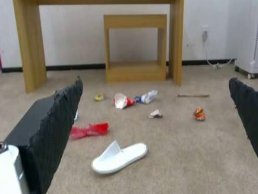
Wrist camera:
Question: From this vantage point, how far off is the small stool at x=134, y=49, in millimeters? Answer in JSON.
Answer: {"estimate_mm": 2133}

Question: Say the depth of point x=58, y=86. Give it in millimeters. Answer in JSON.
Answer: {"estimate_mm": 1733}

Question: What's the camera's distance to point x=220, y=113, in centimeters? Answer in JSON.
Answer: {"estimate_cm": 115.3}

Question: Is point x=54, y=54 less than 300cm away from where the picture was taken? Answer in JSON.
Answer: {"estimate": true}

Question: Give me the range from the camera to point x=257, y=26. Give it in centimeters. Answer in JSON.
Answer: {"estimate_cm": 156.6}

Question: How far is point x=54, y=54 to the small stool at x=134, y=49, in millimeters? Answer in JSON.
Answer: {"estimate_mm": 950}

